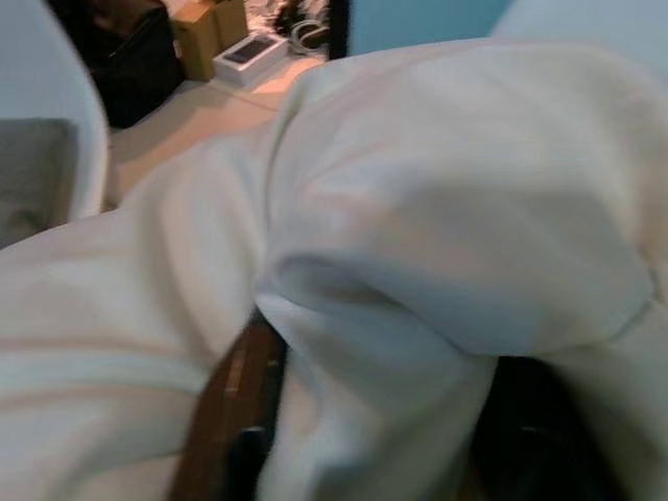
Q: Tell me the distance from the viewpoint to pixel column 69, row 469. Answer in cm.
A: About 6.6 cm.
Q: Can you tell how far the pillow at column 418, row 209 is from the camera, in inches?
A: I'd estimate 2.3 in.
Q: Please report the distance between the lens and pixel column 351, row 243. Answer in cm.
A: Estimated at 5.9 cm.
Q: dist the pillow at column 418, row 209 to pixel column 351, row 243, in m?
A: Just about 0.010 m.
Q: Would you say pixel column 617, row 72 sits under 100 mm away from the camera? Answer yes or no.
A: yes
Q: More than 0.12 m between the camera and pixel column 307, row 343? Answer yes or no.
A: no
